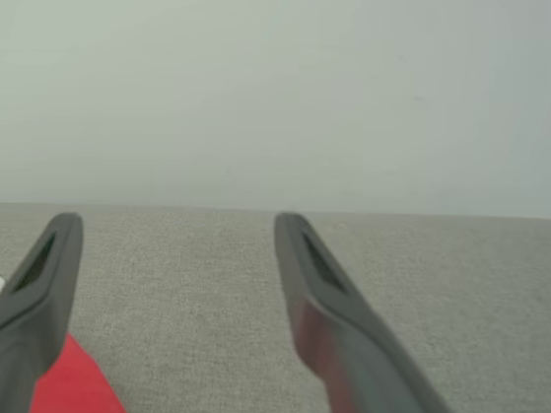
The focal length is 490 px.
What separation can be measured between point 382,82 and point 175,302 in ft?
1.331

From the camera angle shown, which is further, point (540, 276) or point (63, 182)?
point (63, 182)

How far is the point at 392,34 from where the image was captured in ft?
1.972

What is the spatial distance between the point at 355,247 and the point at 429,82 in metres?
0.284

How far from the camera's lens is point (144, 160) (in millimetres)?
665

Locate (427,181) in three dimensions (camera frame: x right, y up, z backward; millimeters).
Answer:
(196, 33, -692)

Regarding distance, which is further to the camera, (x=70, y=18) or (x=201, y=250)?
(x=70, y=18)

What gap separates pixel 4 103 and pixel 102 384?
0.537 m

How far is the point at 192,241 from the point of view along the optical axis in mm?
437

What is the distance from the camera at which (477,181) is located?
2.275 feet

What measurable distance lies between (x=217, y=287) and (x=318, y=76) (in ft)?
1.134

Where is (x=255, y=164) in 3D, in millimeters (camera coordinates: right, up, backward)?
(-29, 59, -673)

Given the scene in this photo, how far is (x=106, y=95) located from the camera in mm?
619

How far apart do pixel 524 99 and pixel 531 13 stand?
3.91 inches

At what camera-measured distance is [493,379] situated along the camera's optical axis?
1.058 ft

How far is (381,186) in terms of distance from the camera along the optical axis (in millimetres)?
694

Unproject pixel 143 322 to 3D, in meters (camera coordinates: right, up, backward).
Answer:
(-0.094, -0.083, -0.334)

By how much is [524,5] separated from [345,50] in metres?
0.196

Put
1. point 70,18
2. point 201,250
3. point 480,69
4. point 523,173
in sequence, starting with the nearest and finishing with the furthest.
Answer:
1. point 201,250
2. point 70,18
3. point 480,69
4. point 523,173

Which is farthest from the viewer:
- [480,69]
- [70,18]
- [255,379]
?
[480,69]

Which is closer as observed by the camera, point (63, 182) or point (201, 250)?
point (201, 250)

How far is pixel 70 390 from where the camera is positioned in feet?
0.738

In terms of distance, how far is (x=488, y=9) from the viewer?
0.593 m
